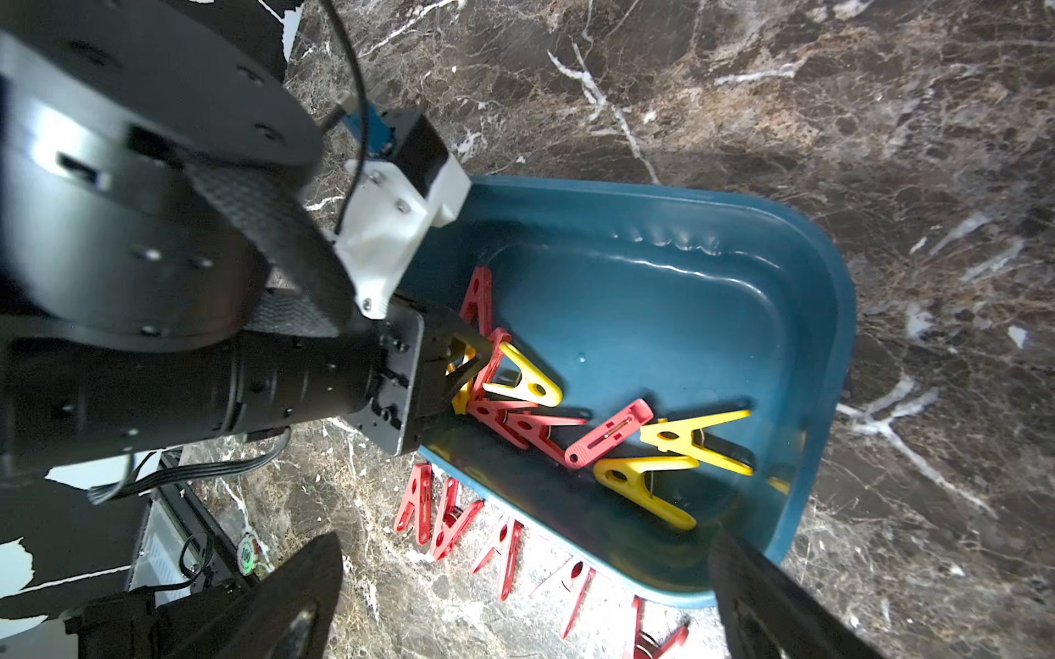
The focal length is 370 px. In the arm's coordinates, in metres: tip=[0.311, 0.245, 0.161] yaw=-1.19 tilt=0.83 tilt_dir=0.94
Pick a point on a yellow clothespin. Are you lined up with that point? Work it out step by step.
Yellow clothespin: at (621, 474)
Where the gripper would land if it went straight down: (642, 482)
Gap right in the picture ≈ -0.014 m
Gap up in the picture ≈ 0.002 m
Picture right, in the arm's axes = (cos(yaw), sin(yaw)) = (cos(-1.19), sin(-1.19)) = (0.372, -0.928)
Picture up, in the arm's axes = (-sin(yaw), cos(yaw)) = (0.928, 0.372)
Move = gap right * picture right + gap up * picture up = -0.014 * (0.372, -0.928) + 0.002 * (0.928, 0.372) = (-0.003, 0.014) m
New position = tip + move = (0.311, 0.245) + (-0.003, 0.014) = (0.308, 0.259) m
Distance to move = sqrt((-0.003)^2 + 0.014^2) = 0.014 m
Lined up (within 0.02 m)? 0.014 < 0.02, so yes
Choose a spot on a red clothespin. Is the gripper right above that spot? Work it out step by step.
Red clothespin: at (632, 417)
Where the gripper would land if it went straight down: (642, 482)
Gap right in the picture ≈ -0.003 m
Gap up in the picture ≈ 0.033 m
Picture right, in the arm's axes = (cos(yaw), sin(yaw)) = (cos(-1.19), sin(-1.19)) = (0.372, -0.928)
Picture up, in the arm's axes = (-sin(yaw), cos(yaw)) = (0.928, 0.372)
Move = gap right * picture right + gap up * picture up = -0.003 * (0.372, -0.928) + 0.033 * (0.928, 0.372) = (0.030, 0.015) m
New position = tip + move = (0.311, 0.245) + (0.030, 0.015) = (0.341, 0.260) m
Distance to move = sqrt(0.030^2 + 0.015^2) = 0.034 m
Lined up (within 0.02 m)? 0.034 >= 0.02, so no
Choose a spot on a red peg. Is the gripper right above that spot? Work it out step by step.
Red peg: at (419, 488)
Where the gripper would land if it went straight down: (642, 482)
Gap right in the picture ≈ -0.175 m
Gap up in the picture ≈ -0.017 m
Picture right, in the arm's axes = (cos(yaw), sin(yaw)) = (cos(-1.19), sin(-1.19)) = (0.372, -0.928)
Picture up, in the arm's axes = (-sin(yaw), cos(yaw)) = (0.928, 0.372)
Move = gap right * picture right + gap up * picture up = -0.175 * (0.372, -0.928) + (-0.017) * (0.928, 0.372) = (-0.081, 0.156) m
New position = tip + move = (0.311, 0.245) + (-0.081, 0.156) = (0.230, 0.401) m
Distance to move = sqrt((-0.081)^2 + 0.156^2) = 0.176 m
Lined up (within 0.02 m)? 0.176 >= 0.02, so no
